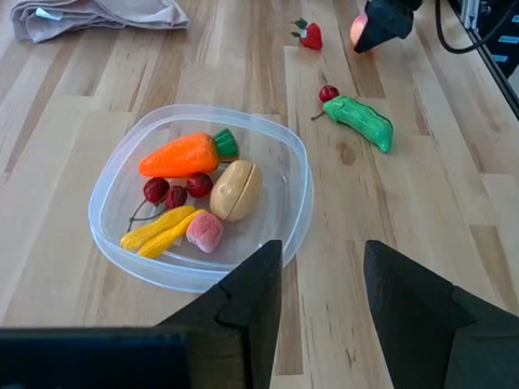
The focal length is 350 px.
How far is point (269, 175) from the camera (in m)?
0.365
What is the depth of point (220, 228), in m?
0.301
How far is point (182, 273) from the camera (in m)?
0.284
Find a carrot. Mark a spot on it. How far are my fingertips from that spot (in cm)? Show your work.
Where the fingertips would meet: pixel (330, 259), depth: about 11.0 cm
Carrot: pixel (180, 155), depth: about 31.8 cm
Forward = object depth - fingertip depth = 31.8 - 11.0 = 20.8 cm
Right of the fingertips: about -11.7 cm
Down from the fingertips: about -5.8 cm
Straight-line distance = sqrt(forward^2 + right^2 + down^2) = sqrt(20.8^2 + (-11.7)^2 + (-5.8)^2) = 24.6 cm
